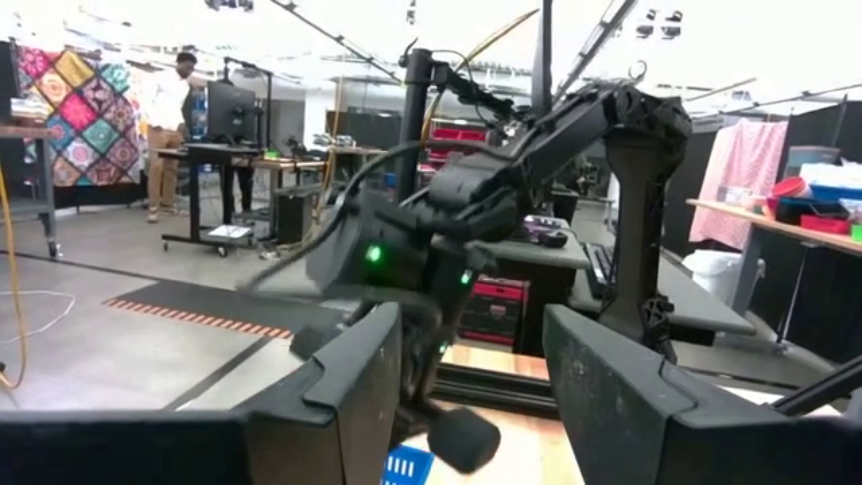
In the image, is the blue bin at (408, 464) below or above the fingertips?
The blue bin at (408, 464) appears below the fingertips in the image.
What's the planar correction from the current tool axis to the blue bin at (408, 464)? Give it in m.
Go 0.036 metres to the left and 0.276 metres down.
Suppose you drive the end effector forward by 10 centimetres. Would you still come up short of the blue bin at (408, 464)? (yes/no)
Yes
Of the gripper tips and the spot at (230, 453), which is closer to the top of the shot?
The gripper tips are closer to the top edge than the spot at (230, 453).
